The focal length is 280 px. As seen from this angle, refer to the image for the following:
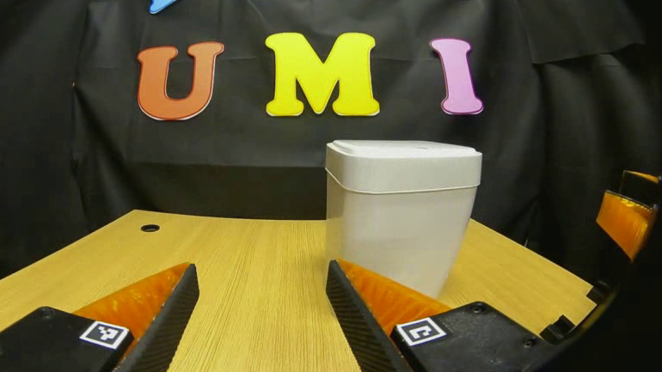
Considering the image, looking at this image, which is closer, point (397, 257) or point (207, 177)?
point (397, 257)

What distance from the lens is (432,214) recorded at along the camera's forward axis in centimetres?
30.3

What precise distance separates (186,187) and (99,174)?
0.316 m

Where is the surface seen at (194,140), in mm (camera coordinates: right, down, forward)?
(-379, -142, 692)

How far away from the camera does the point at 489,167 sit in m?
0.847

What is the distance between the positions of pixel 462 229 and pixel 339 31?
0.722 meters

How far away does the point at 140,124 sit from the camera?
25.31 inches

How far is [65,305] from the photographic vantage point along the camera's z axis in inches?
9.00

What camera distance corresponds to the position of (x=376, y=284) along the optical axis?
0.132 meters

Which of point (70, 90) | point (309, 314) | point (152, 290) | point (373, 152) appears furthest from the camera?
point (70, 90)

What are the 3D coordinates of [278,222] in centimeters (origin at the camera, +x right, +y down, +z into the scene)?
(-13.8, 11.3, 73.4)

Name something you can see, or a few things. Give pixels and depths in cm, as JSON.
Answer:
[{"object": "table", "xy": [252, 353], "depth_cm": 27.7}]

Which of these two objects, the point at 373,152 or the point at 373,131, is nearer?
the point at 373,152

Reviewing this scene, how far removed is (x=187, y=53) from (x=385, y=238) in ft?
2.525

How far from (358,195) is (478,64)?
0.832 meters

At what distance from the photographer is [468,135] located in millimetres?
821

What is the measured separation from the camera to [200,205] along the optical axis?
72.9cm

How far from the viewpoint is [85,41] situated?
19.26 inches
